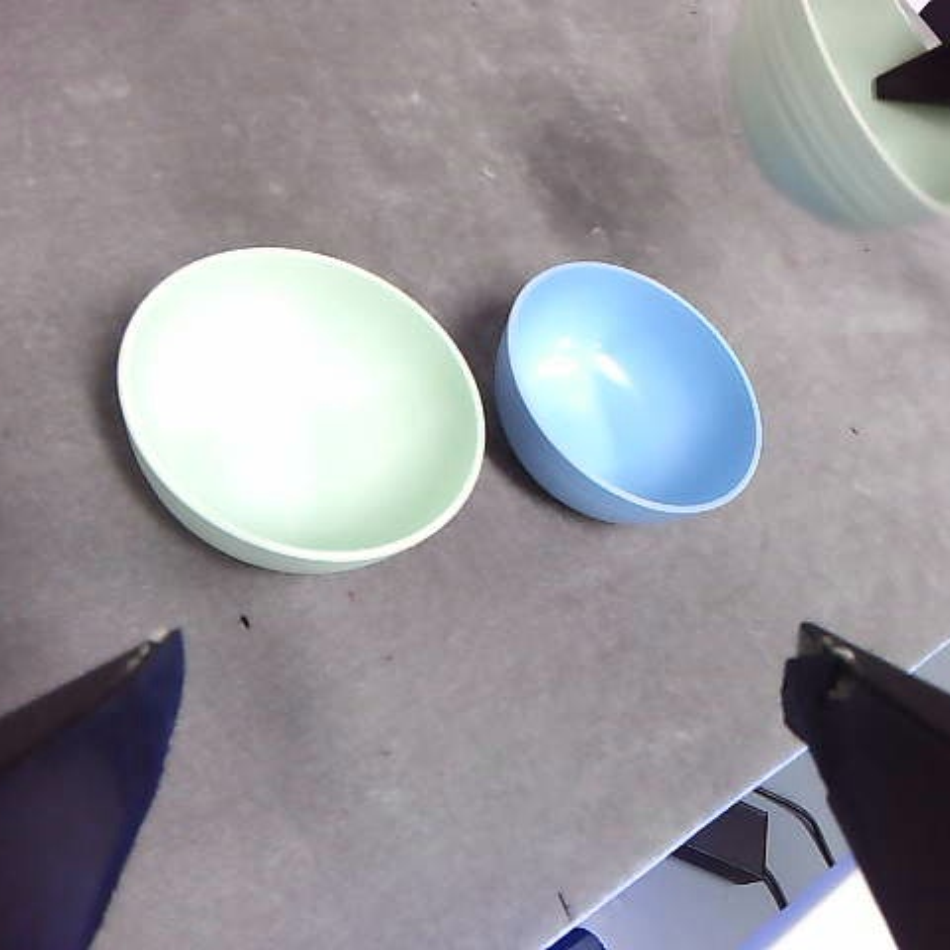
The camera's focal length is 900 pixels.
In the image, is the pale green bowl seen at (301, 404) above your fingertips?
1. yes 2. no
1. yes

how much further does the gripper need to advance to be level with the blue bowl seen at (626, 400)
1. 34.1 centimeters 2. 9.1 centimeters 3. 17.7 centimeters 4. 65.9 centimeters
1. 34.1 centimeters

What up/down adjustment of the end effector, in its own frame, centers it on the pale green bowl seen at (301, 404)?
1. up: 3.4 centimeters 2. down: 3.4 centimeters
2. down: 3.4 centimeters

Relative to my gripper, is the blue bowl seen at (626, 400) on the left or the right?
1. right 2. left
1. right

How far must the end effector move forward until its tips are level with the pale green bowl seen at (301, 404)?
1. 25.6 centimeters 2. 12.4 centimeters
1. 25.6 centimeters

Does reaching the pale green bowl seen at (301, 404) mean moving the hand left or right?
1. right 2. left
2. left

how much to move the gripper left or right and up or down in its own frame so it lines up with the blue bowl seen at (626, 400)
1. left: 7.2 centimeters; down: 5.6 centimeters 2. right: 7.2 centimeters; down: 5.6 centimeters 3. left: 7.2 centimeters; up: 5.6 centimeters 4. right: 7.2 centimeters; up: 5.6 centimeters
2. right: 7.2 centimeters; down: 5.6 centimeters

